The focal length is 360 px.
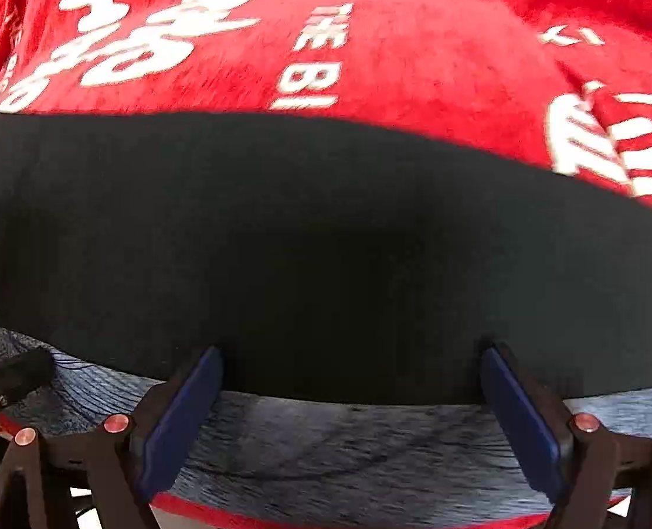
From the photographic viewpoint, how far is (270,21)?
0.822 ft

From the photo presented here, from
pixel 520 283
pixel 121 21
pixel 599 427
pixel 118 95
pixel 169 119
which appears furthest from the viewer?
pixel 121 21

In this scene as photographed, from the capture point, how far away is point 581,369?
4.16 inches

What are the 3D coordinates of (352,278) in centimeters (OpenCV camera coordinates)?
(0.9, 0.5, 12.1)

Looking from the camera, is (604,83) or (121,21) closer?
(604,83)

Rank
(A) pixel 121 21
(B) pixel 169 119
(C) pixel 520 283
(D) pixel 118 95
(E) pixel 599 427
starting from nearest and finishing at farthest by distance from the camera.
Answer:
(E) pixel 599 427 → (C) pixel 520 283 → (B) pixel 169 119 → (D) pixel 118 95 → (A) pixel 121 21

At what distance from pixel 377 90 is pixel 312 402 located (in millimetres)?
164

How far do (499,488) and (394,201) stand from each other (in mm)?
110

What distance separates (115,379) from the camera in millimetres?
122

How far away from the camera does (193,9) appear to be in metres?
0.282

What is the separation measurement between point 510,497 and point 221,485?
102 millimetres

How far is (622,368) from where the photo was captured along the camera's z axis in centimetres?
10.3

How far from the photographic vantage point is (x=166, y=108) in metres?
0.192

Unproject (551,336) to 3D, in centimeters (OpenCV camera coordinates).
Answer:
(8.0, 2.7, 11.0)

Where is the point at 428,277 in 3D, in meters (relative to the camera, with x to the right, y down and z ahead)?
(0.034, 0.004, 0.118)

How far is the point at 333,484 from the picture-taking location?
0.104 m

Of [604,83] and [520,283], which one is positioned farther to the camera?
[604,83]

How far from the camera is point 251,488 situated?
0.107 meters

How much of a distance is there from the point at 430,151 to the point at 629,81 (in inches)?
11.58

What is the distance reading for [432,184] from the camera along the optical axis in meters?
0.125

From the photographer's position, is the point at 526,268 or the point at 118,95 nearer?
the point at 526,268

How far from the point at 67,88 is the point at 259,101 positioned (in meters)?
0.223

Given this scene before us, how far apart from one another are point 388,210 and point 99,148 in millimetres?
144
